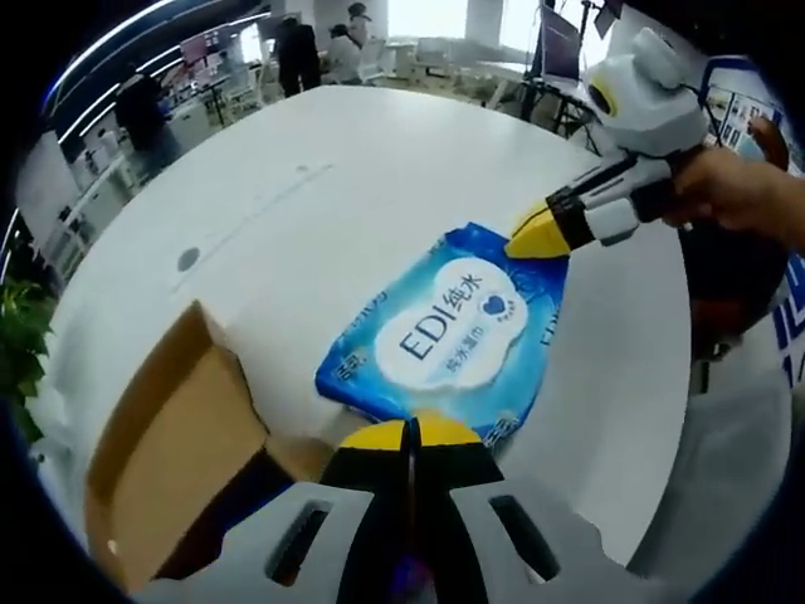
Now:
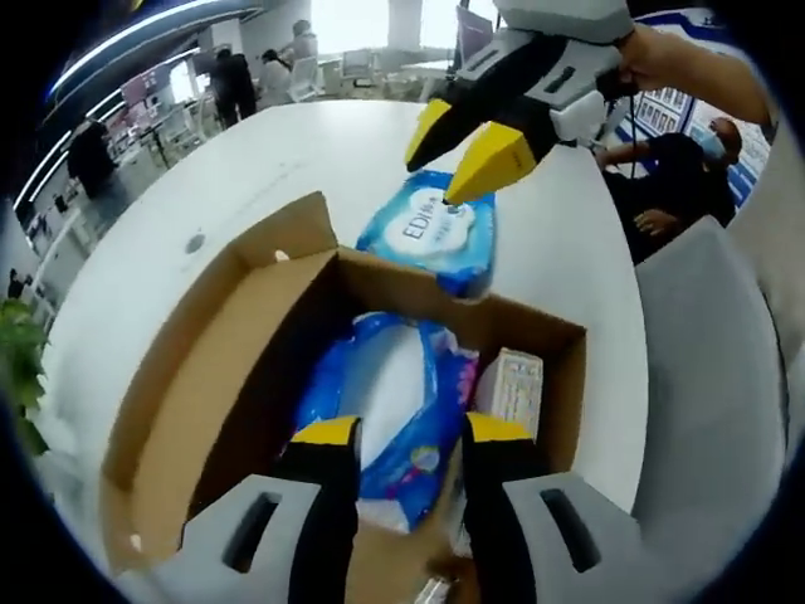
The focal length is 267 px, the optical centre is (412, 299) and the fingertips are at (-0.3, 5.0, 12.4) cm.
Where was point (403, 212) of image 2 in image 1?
[416, 299]
